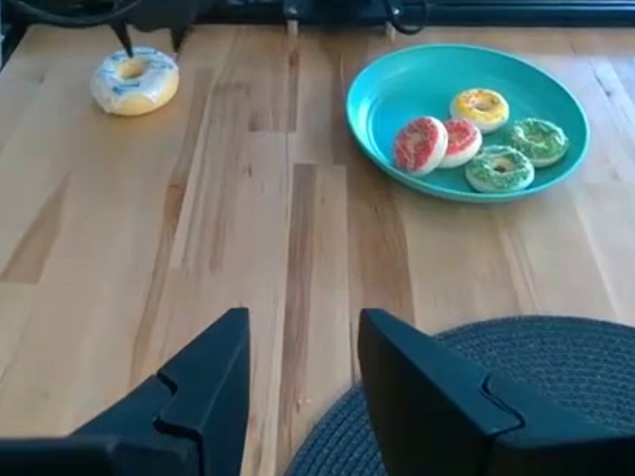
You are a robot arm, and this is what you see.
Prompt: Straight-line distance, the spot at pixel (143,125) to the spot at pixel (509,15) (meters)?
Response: About 0.407 m.

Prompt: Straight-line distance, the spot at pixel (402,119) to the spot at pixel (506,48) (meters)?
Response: About 0.171 m.

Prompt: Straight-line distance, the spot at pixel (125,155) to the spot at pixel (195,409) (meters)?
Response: About 0.427 m.

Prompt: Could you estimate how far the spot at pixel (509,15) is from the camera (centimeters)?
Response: 58.7 cm or so.

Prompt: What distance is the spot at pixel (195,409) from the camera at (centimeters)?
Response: The depth is 6.4 cm.

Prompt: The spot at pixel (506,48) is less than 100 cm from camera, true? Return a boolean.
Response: True

